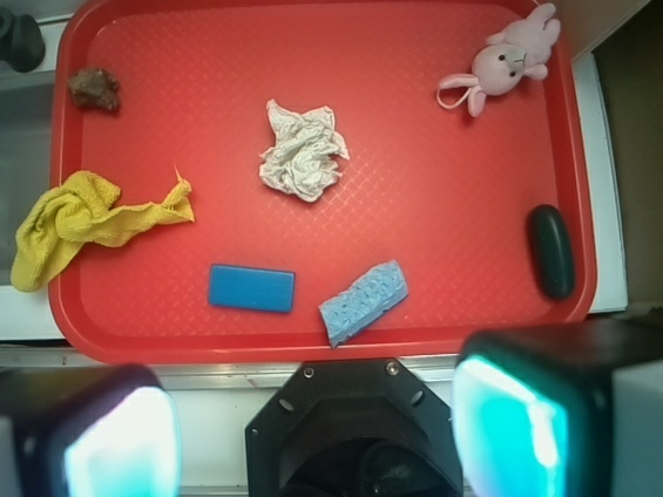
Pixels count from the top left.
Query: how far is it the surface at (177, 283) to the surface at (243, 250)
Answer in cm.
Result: 5.5 centimetres
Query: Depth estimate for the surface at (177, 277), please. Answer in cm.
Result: 28.8 centimetres
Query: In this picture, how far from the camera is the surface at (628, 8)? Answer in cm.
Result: 24.8 centimetres
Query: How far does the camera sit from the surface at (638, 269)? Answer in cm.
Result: 30.2 centimetres
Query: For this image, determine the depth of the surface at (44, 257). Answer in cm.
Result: 25.8 centimetres
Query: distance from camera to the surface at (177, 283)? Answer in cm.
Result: 28.7 centimetres
